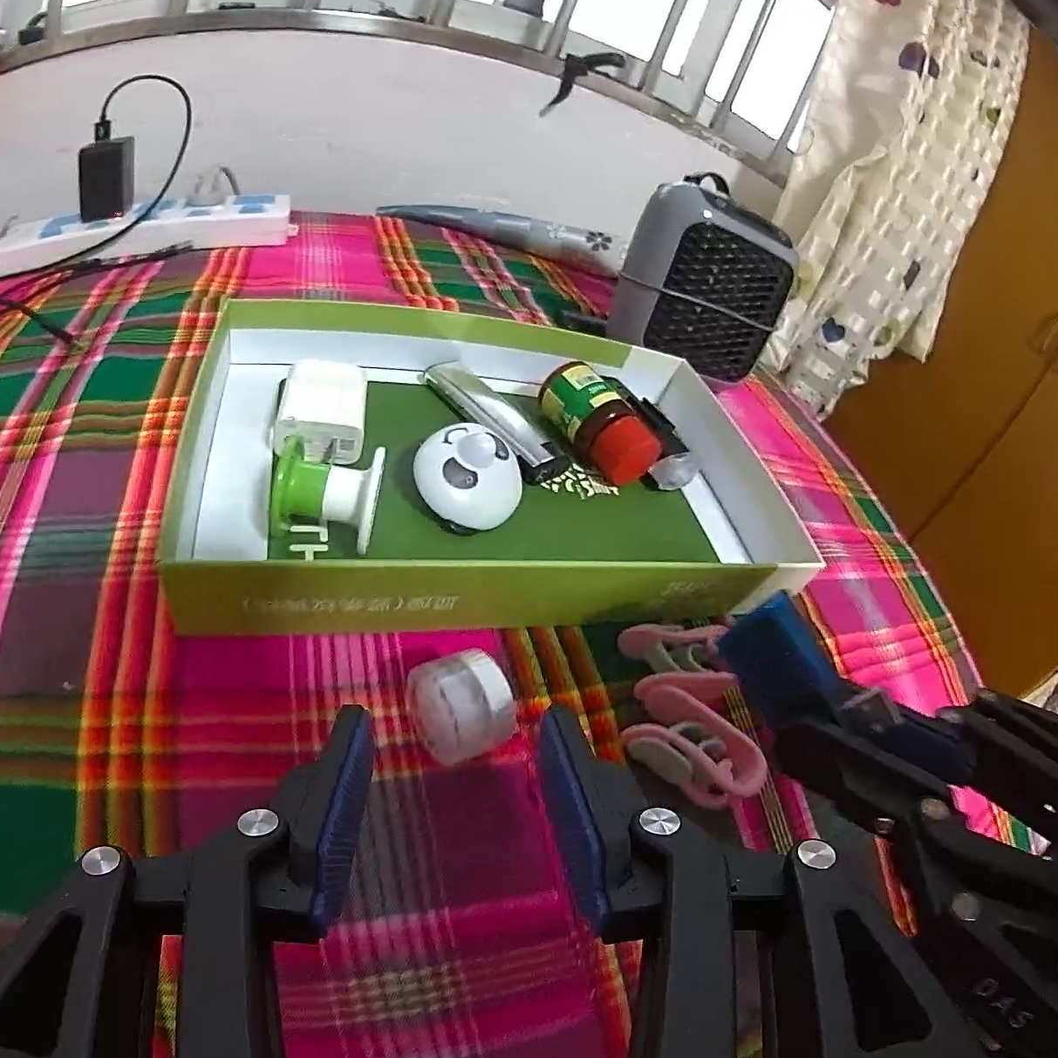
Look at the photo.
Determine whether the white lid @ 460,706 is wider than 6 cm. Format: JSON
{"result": false}
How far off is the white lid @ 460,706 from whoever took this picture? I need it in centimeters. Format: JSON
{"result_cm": 13}
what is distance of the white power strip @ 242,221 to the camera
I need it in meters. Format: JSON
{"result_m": 0.30}
